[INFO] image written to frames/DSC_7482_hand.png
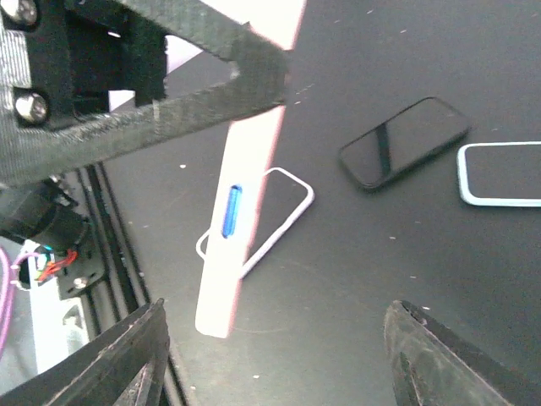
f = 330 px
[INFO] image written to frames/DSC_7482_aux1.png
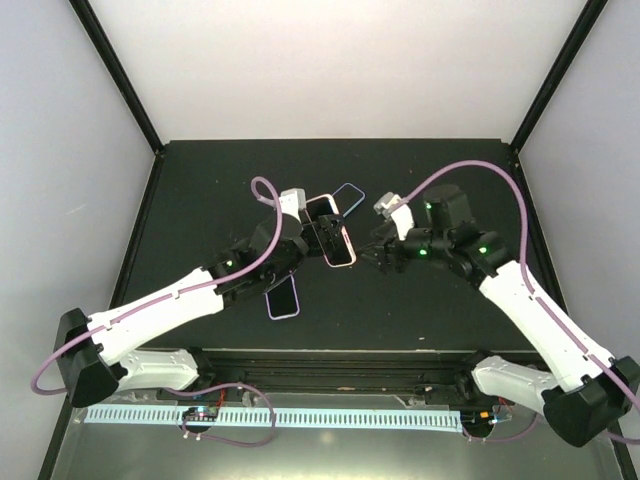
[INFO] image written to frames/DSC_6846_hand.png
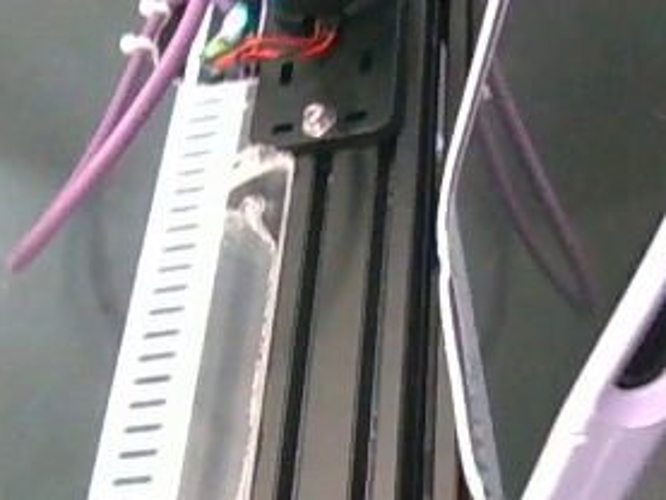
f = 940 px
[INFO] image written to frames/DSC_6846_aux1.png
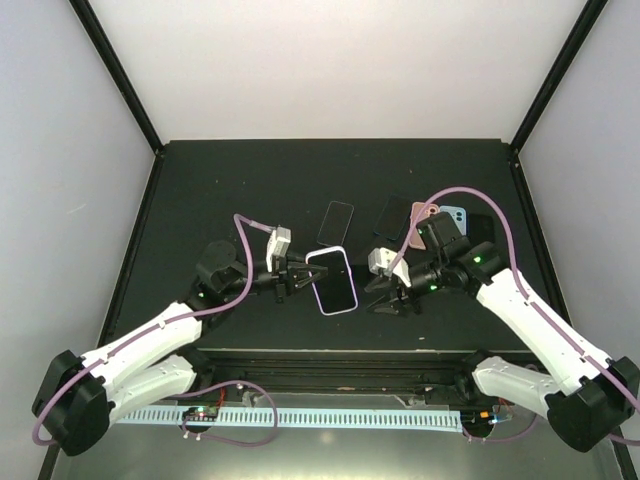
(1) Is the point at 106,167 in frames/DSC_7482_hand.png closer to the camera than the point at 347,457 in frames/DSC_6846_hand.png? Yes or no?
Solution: no
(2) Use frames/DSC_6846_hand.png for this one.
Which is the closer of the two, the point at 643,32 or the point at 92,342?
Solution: the point at 643,32
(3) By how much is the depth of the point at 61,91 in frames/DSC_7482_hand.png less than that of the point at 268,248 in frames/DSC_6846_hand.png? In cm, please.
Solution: 34 cm
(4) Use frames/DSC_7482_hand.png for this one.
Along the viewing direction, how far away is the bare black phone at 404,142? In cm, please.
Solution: around 40 cm
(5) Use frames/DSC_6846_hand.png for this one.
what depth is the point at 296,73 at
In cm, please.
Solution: around 47 cm
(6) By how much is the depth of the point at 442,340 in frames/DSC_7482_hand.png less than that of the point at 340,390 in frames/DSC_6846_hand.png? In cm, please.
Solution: 30 cm
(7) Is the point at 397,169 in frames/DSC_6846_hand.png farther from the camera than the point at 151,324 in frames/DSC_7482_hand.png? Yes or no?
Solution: yes
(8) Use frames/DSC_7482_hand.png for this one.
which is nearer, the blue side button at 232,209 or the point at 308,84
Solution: the blue side button at 232,209
